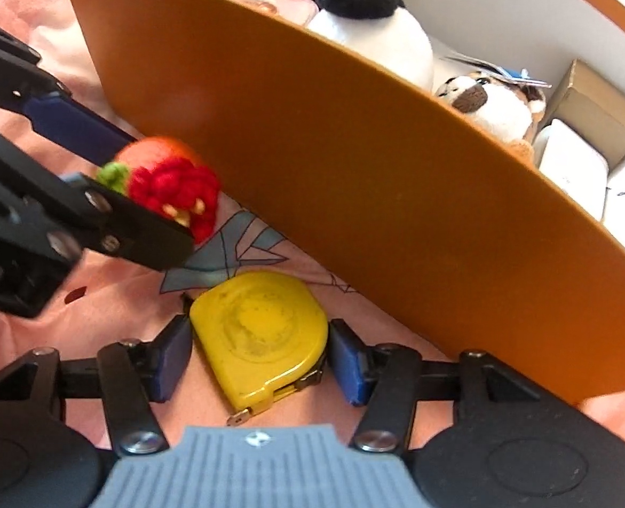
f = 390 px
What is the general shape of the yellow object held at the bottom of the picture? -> Rounded, with a flat lower edge
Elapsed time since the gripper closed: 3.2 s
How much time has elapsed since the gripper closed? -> The elapsed time since the gripper closed is 3.2 seconds.
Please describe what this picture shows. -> A robotic gripper holds a yellow tape measure above a pink patterned fabric, while another gripper with a red and green knitted-looking item is at the left and an orange-brown box containing plush toys stands behind.
What's the depth of the yellow tape measure near (262, 336) in this frame? -> 0.129 metres.
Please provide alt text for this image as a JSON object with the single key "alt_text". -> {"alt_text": "Gripper jaws around a yellow tape measure on pink fabric, beside an open box holding soft toys"}
Is the point at (418, 26) out past 0.06 metres from the camera? -> Yes.
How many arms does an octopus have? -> Eight arms
